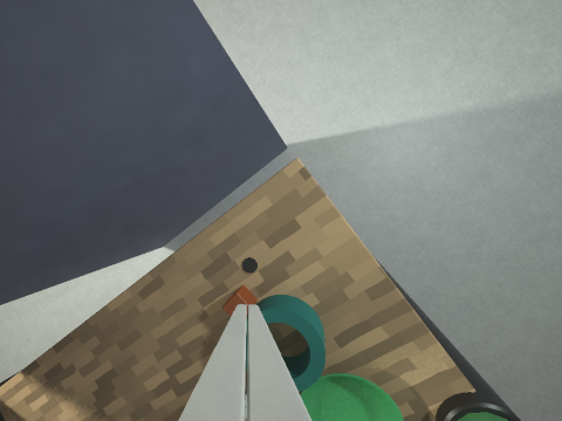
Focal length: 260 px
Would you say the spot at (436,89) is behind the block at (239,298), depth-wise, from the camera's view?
yes
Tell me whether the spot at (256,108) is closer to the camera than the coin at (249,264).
no
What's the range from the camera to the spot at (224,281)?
39.1 cm
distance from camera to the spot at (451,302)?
119.0 cm
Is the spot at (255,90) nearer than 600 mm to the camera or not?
no
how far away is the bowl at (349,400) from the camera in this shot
37.6 cm
